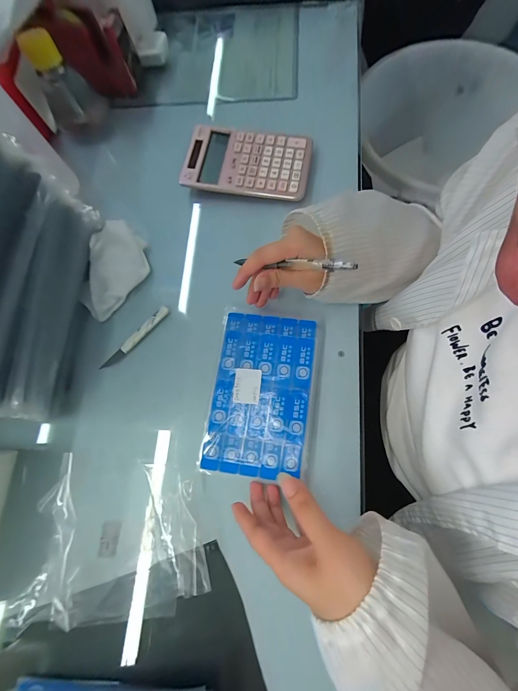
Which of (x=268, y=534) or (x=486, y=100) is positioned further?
(x=486, y=100)

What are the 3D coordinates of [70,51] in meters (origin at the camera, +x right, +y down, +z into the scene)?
(-0.279, -0.433, 0.463)

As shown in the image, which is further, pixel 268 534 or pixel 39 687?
pixel 39 687

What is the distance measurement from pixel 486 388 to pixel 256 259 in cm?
22.8

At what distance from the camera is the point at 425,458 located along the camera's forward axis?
25.8 cm

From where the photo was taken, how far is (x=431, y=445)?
245mm

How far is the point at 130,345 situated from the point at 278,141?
1.140ft

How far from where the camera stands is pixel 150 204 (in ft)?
2.362

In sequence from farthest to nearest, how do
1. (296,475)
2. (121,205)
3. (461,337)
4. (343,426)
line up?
1. (121,205)
2. (343,426)
3. (296,475)
4. (461,337)

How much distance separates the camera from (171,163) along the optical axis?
61.9 centimetres

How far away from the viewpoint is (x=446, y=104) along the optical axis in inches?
33.81

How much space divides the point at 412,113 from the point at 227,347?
100.2cm

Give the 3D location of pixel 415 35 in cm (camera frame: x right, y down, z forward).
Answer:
(39.6, -76.5, 73.1)

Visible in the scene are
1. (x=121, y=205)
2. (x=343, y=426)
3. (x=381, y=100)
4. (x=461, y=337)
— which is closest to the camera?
(x=461, y=337)

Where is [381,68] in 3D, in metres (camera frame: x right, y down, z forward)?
(0.315, -0.695, 0.741)

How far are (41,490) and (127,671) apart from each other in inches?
8.30

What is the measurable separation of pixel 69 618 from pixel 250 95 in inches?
26.20

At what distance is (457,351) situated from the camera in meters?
0.242

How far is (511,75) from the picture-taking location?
0.808 m

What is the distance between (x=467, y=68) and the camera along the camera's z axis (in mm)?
786

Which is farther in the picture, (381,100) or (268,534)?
(381,100)

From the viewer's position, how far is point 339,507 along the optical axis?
10.96 inches

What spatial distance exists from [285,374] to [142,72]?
0.569 m
